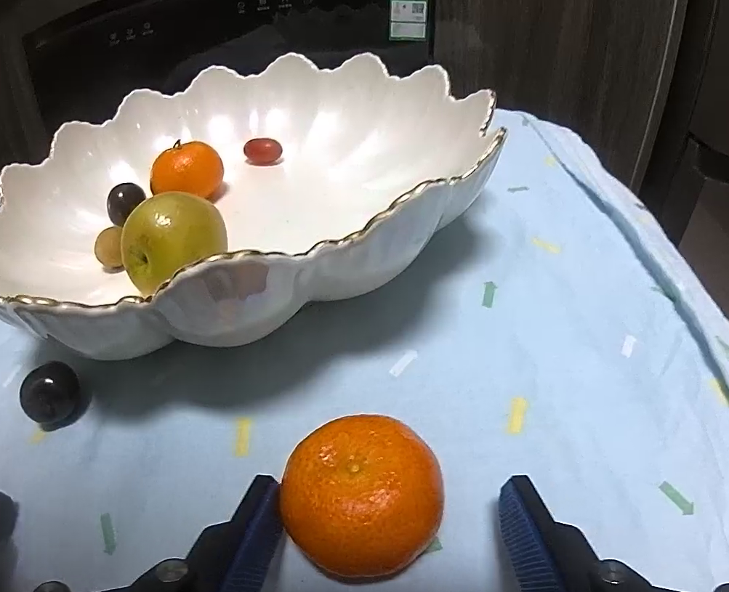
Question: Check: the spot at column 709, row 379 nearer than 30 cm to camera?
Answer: yes

